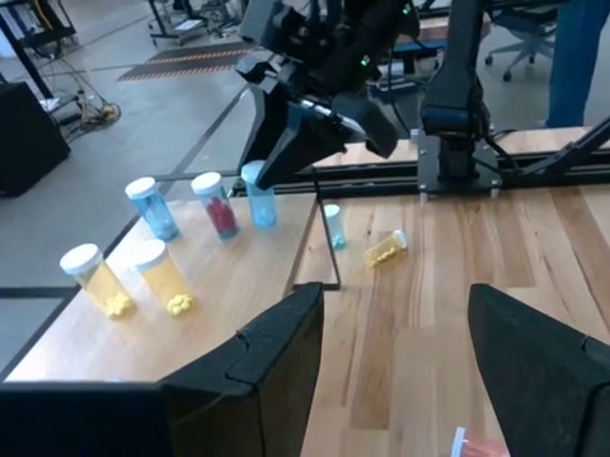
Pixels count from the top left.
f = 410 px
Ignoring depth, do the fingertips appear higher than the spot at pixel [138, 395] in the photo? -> yes
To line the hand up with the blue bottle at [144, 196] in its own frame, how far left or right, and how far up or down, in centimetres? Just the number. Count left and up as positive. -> 21.5, -4.2
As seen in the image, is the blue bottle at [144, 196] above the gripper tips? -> yes
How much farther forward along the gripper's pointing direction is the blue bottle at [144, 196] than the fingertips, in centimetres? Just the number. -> 26.8
